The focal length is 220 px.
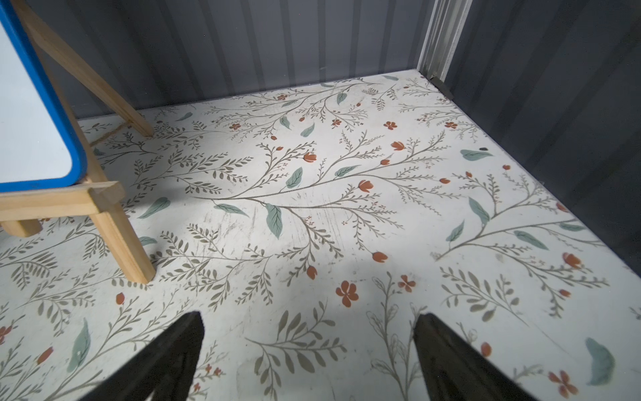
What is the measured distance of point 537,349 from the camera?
14.4 centimetres

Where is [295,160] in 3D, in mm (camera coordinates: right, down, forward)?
(-20, -40, 271)

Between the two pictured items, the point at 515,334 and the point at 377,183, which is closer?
the point at 515,334

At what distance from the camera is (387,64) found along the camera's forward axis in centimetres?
40.6

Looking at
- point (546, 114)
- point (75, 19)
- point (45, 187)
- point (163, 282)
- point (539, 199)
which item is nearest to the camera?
point (45, 187)

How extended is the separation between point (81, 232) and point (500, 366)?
36.1cm

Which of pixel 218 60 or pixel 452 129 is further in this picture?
pixel 218 60

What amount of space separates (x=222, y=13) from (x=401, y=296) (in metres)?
0.395

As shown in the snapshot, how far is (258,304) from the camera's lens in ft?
0.560

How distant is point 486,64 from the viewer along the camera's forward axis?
30.3 centimetres

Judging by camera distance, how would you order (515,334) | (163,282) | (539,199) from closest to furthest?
1. (515,334)
2. (163,282)
3. (539,199)

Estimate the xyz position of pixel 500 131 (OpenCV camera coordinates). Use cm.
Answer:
(24.8, -7.9, 29.5)

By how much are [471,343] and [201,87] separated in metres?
0.459

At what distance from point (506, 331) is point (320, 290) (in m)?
0.128

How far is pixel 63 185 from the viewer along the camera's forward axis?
12.8 centimetres

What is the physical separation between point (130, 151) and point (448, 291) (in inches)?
15.41

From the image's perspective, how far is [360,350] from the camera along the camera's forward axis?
0.149 metres

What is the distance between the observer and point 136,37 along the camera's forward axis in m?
0.321

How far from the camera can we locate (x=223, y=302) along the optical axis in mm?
173

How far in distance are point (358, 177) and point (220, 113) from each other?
0.807 feet

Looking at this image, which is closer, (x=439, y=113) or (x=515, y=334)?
(x=515, y=334)

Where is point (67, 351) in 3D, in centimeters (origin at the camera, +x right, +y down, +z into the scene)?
(-17.3, 10.2, 15.8)

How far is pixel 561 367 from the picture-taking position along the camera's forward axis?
13.8 cm
